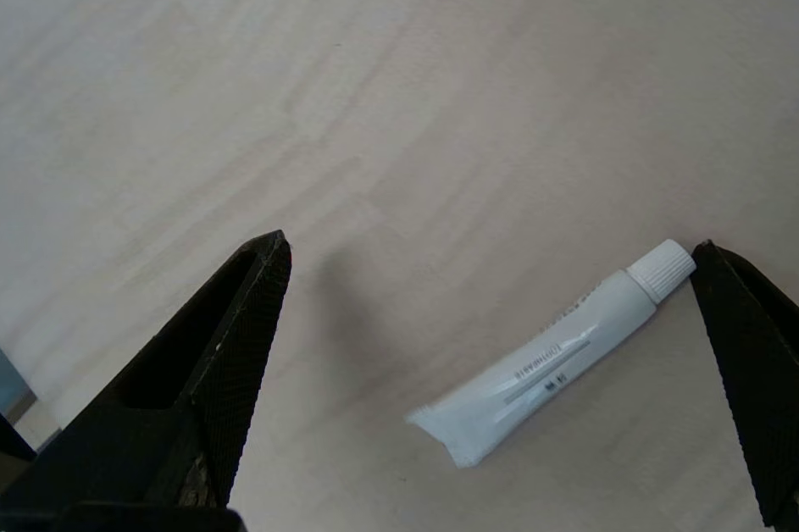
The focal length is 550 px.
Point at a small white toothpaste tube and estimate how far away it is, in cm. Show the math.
Location: (543, 362)
Opposite edges: (439, 441), (695, 265)
Span in pixels = √((695 - 439)² + (441 - 265)²) = 311 px
True span ≈ 6.6 cm
Depth = focal length × true span / span in pixels = 550 × 6.6 / 311 = 11.7 cm
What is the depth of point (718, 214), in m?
0.112
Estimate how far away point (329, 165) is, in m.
0.132
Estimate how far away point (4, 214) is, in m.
0.153
